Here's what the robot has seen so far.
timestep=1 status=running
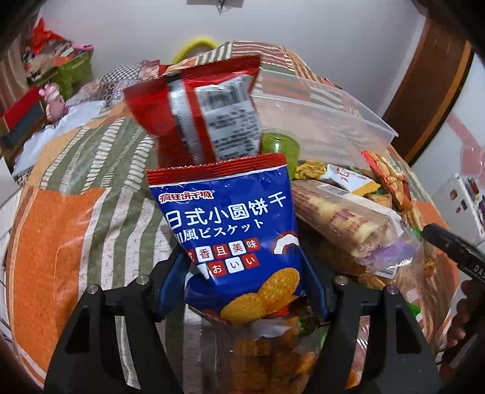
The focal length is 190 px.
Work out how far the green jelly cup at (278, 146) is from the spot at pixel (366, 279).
134 millimetres.
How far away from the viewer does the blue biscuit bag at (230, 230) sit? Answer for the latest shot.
87 millimetres.
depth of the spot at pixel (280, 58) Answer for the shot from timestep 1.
480 millimetres.
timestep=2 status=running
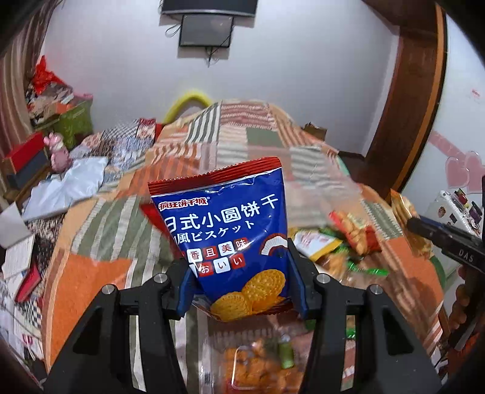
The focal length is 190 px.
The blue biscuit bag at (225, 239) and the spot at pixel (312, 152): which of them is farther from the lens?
The spot at pixel (312, 152).
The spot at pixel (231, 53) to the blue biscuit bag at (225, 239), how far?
1607 millimetres.
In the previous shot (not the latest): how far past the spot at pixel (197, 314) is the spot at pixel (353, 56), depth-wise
1073 millimetres.
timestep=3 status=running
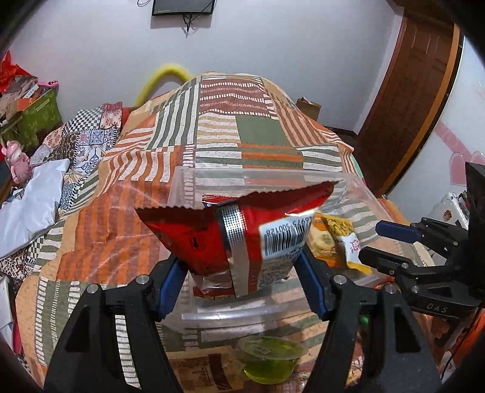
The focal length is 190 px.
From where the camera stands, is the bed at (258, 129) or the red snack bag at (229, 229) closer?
The red snack bag.
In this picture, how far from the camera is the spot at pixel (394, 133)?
1411 millimetres.
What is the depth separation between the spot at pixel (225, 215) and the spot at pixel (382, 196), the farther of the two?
1101 millimetres.
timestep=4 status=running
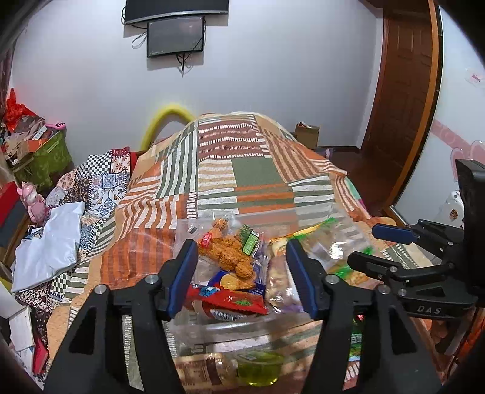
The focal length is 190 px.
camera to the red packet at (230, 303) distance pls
126 millimetres.
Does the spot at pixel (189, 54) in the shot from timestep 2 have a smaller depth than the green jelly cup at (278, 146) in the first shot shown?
Nope.
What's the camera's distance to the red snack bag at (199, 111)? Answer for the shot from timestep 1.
99 millimetres.
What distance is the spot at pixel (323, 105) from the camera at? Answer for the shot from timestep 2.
1631 millimetres.
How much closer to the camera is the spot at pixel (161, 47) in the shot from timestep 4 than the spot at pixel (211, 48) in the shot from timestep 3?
148 millimetres.
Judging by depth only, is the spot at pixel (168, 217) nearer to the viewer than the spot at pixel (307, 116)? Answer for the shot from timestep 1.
Yep.
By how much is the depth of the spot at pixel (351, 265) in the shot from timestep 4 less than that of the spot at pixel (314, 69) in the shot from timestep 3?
1156 millimetres.
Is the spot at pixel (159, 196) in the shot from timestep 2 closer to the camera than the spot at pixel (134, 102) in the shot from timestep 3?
Yep.
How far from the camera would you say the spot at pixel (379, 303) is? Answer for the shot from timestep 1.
54 millimetres.
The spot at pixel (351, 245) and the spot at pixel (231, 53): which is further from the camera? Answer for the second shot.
The spot at pixel (231, 53).
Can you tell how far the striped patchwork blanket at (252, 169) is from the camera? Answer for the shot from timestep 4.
451 millimetres.
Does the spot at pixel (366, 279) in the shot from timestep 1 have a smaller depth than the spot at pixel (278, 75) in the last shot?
Yep.
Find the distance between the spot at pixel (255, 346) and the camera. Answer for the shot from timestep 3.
111 millimetres.
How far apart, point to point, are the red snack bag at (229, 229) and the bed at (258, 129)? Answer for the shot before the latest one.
355 millimetres.
